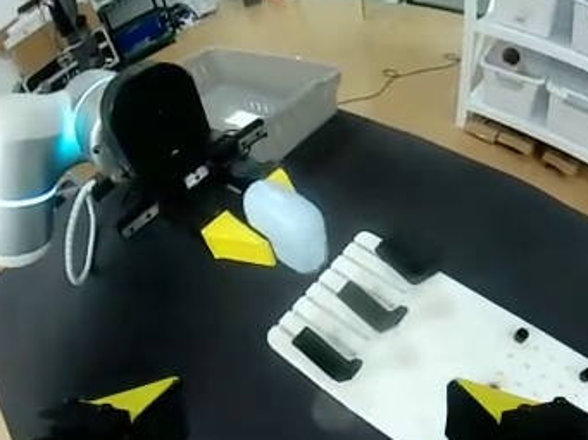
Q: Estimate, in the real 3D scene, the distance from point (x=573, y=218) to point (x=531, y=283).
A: 125 mm
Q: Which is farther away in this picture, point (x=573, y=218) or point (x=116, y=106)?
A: point (x=573, y=218)
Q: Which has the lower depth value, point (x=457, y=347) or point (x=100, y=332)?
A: point (x=457, y=347)
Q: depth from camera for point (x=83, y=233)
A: 493 mm
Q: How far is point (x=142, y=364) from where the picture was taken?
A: 340 mm
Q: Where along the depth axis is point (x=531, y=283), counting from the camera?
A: 312 mm
